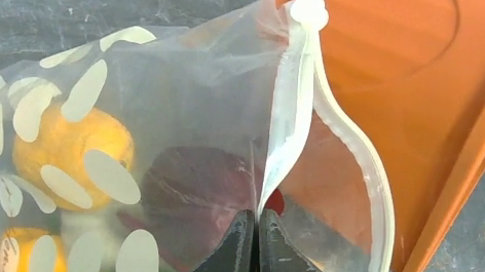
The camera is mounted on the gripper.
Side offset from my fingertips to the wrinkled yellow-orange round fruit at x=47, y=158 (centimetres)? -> Left 10.9 centimetres
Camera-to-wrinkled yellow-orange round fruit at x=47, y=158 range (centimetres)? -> 23.0 centimetres
